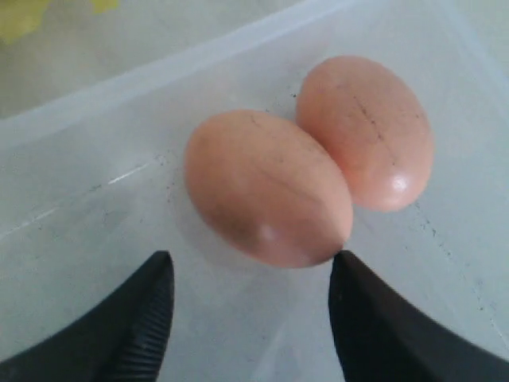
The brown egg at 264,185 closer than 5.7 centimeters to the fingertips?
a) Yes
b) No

a

